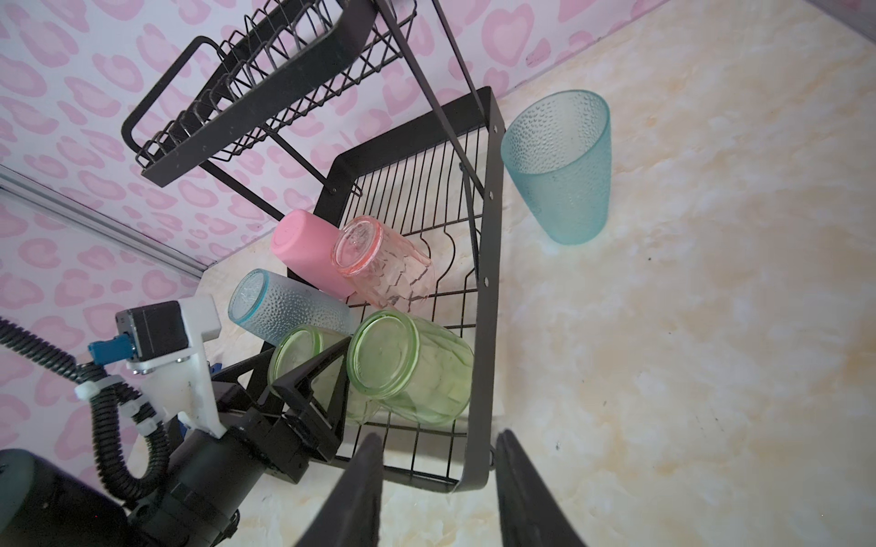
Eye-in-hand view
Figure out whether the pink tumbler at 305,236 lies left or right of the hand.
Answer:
left
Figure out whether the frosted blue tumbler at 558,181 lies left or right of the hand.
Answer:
right
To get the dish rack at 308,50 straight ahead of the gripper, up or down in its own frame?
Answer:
up
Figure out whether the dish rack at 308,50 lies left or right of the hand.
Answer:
left
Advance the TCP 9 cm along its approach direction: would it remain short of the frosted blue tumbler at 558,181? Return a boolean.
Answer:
True
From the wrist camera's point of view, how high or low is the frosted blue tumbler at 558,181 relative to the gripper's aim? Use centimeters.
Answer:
4.5 up
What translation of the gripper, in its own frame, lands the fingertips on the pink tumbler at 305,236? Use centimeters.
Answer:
14.3 left, then 3.1 down, then 26.8 forward
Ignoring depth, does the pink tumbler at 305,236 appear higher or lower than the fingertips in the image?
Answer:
Higher
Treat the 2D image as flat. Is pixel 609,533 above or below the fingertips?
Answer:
Below
